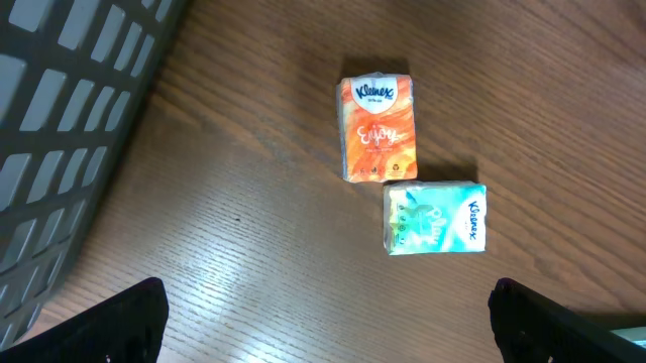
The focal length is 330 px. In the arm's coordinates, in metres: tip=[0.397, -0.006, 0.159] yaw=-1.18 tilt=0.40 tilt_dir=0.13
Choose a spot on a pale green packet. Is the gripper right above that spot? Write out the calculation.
Pale green packet: pixel (434, 211)
Where the gripper would land: (301, 210)
Offset right in the image ≈ 0.095 m
Offset up in the image ≈ 0.004 m
Image right, in the arm's axes = (cos(yaw), sin(yaw)) = (cos(-1.18), sin(-1.18)) = (0.381, -0.925)
Image up, in the arm's axes = (-sin(yaw), cos(yaw)) = (0.925, 0.381)
Move = offset right × image right + offset up × image up = 0.095 × (0.381, -0.925) + 0.004 × (0.925, 0.381) = (0.040, -0.086) m
Goal = tip + move = (0.397, -0.006) + (0.040, -0.086) = (0.437, -0.092) m
Distance to move = √(0.040² + (-0.086)²) = 0.095 m
Lined up (within 0.02 m)? 0.095 ≥ 0.02, so no
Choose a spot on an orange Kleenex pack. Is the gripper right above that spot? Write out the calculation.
Orange Kleenex pack: pixel (375, 95)
Where the gripper would land: (301, 210)
Offset right in the image ≈ 0.052 m
Offset up in the image ≈ 0.086 m
Image right, in the arm's axes = (cos(yaw), sin(yaw)) = (cos(-1.18), sin(-1.18)) = (0.381, -0.925)
Image up, in the arm's axes = (-sin(yaw), cos(yaw)) = (0.925, 0.381)
Move = offset right × image right + offset up × image up = 0.052 × (0.381, -0.925) + 0.086 × (0.925, 0.381) = (0.099, -0.015) m
Goal = tip + move = (0.397, -0.006) + (0.099, -0.015) = (0.496, -0.021) m
Distance to move = √(0.099² + (-0.015)²) = 0.100 m
Lined up (within 0.02 m)? 0.100 ≥ 0.02, so no
